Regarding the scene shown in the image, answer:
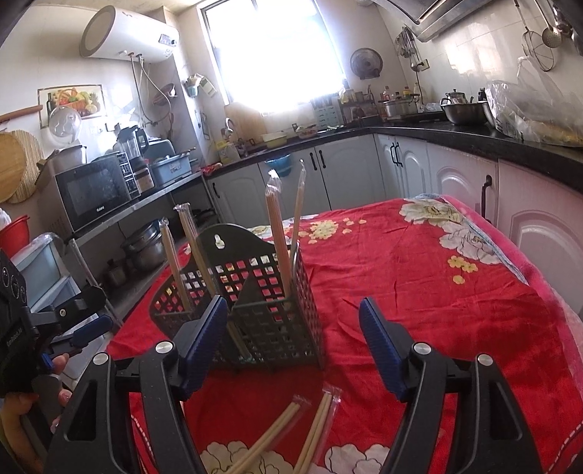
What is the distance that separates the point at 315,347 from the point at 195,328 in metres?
0.164

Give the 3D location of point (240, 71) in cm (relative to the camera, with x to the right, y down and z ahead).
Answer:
(-49.3, -160.1, 183.8)

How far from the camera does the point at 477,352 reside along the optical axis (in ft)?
0.512

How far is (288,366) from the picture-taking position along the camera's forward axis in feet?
0.784

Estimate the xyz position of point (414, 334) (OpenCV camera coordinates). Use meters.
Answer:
(0.130, 0.102, 0.210)

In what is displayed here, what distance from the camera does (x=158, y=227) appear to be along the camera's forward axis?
3.927 ft

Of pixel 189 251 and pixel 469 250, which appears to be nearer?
pixel 469 250

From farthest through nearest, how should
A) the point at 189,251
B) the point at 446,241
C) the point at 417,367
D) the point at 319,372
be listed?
the point at 189,251 → the point at 446,241 → the point at 319,372 → the point at 417,367

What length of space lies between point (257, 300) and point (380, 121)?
72.96 inches

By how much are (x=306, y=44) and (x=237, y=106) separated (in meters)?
0.906

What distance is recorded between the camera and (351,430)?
151 mm

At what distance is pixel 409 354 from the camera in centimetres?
6.8

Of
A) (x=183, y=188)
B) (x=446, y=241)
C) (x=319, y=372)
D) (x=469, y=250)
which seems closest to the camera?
(x=319, y=372)

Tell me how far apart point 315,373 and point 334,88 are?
7.164 ft

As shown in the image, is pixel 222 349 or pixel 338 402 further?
pixel 222 349

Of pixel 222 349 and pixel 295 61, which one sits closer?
pixel 222 349

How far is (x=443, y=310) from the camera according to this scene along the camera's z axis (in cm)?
22.2

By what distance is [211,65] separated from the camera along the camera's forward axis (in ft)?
5.717

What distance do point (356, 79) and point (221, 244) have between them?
207.8 centimetres

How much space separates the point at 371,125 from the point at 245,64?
53.29 inches

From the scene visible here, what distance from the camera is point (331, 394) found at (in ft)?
0.629

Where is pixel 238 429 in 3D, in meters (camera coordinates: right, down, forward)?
(-0.055, 0.193, 0.175)

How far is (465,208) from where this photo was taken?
0.425 metres
